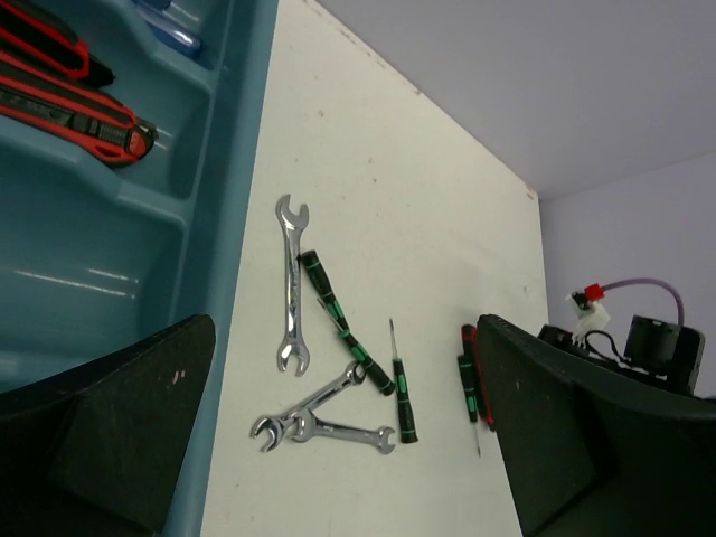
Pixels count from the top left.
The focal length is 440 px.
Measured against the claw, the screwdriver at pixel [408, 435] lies right.
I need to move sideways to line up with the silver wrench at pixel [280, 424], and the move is 7 cm left.
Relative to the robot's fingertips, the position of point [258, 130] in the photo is higher.
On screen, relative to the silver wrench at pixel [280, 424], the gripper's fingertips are higher.
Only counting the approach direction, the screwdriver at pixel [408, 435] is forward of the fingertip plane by 9 cm.
